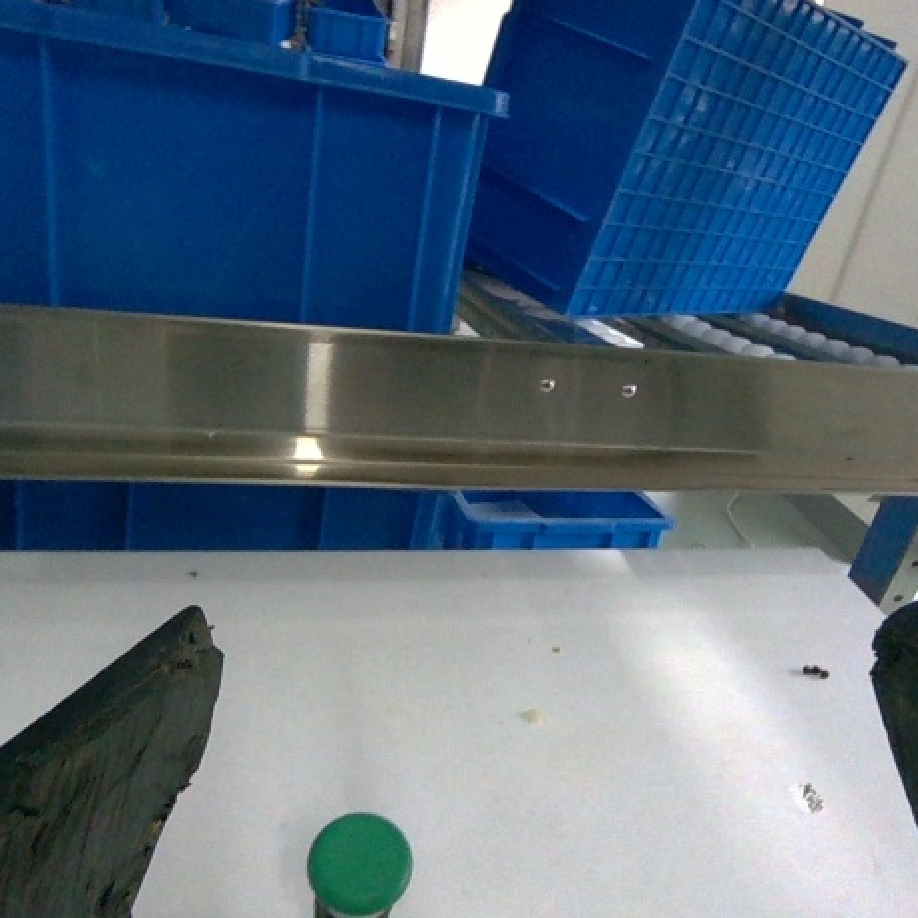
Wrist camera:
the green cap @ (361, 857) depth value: 28.6cm
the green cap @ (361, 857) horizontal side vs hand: left
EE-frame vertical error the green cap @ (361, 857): down: 19.9cm
